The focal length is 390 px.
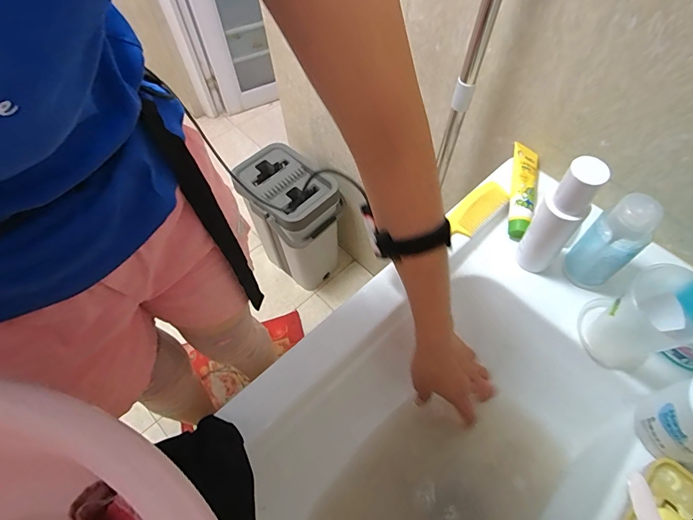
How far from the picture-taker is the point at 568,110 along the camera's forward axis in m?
0.500

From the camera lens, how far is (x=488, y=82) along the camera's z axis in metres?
0.568

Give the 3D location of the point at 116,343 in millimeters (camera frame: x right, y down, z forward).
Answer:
(-299, 110, 555)

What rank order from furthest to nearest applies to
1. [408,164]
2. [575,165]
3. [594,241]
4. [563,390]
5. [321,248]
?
1. [321,248]
2. [563,390]
3. [594,241]
4. [575,165]
5. [408,164]

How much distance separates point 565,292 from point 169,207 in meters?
0.503

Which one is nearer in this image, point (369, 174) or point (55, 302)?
point (369, 174)

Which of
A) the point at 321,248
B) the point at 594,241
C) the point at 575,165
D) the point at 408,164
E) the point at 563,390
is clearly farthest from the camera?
the point at 321,248

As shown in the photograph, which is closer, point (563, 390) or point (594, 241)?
point (594, 241)

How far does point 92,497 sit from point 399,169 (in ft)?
1.085

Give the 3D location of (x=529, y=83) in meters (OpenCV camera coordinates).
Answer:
(0.258, -0.248, 0.519)

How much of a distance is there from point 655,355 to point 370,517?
413mm

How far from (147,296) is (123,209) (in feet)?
0.540

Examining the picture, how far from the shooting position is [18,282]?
0.372m

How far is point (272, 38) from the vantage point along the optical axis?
93.9 cm

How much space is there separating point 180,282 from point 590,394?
0.566 meters

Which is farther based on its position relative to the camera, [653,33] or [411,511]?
[411,511]

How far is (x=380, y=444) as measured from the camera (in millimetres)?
507

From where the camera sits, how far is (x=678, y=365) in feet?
1.459

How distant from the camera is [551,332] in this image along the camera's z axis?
1.626 ft

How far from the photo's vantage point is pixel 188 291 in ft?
1.890

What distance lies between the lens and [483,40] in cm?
49.4

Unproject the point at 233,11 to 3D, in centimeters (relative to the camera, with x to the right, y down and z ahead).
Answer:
(-39.6, -88.7, 144.7)

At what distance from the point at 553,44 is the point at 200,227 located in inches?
19.52
